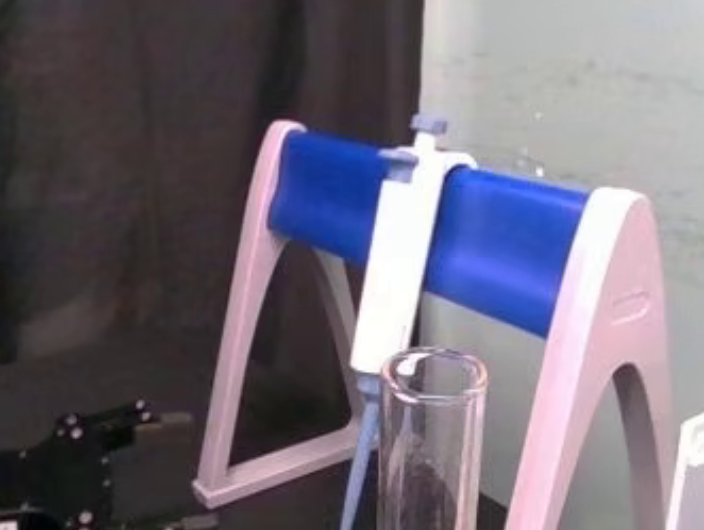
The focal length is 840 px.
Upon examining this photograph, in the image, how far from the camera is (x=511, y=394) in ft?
3.30

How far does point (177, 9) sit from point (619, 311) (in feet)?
2.01

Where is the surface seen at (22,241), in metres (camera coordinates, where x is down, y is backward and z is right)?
(-0.023, -0.834, -0.328)

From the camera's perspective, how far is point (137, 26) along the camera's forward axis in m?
0.83

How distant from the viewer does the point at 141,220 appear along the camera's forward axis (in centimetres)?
89.6

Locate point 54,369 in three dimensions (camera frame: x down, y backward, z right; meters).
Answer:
(0.105, -0.840, -0.300)

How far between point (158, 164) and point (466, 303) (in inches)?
21.19

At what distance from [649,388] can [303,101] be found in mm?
599

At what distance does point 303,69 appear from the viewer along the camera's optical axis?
909 mm

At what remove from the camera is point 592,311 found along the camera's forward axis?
0.36 m

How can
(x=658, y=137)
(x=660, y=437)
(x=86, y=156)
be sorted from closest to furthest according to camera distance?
(x=660, y=437)
(x=658, y=137)
(x=86, y=156)

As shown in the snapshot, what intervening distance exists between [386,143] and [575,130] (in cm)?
21.0

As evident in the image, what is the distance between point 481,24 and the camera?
920 millimetres

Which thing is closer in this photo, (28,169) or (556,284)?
(556,284)

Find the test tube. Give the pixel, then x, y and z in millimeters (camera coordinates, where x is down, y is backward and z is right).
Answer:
(426, 505), at (37, -128, 12)

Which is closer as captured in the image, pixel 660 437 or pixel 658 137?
pixel 660 437

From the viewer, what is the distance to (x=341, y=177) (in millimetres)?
521

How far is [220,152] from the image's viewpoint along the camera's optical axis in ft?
2.96
